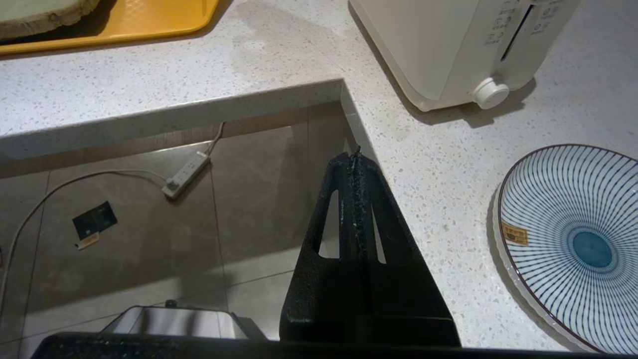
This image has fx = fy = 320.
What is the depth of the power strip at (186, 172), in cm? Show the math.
Physical size ~ 22.1 cm
Opposite edges: (165, 196), (204, 153)
Apparent size = sqrt((204 - 165)**2 + (196 - 153)**2) = 58 px
Depth = focal length * physical size / apparent size = 320 * 22.1 / 58 = 121.9 cm
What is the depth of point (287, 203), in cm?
123.2
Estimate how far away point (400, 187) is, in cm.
29.9
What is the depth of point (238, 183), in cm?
126.4
